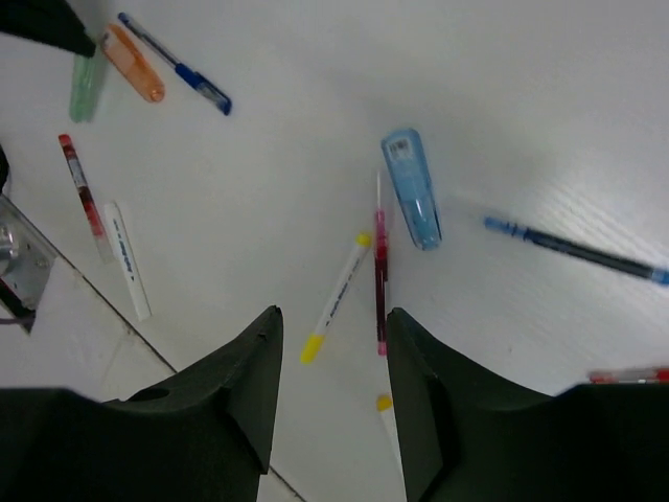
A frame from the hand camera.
How far is it from the fingertips to the orange highlighter near (119, 49)?
A) 20.8 in
B) 14.2 in
Answer:
B
On which side, left or right, of the fingers is the blue highlighter near (402, 146)?
A) right
B) left
Answer:
A
What's the camera's distance to the blue highlighter near (402, 146)?
A) 18.9 in
B) 11.1 in
Answer:
B
Going 20 in along the direction the fingers point: short of the blue pen near (191, 77) still?
A) No
B) Yes
Answer:
A
Do you need to move left to be aligned with the blue pen near (191, 77)?
A) Yes
B) No
Answer:
A
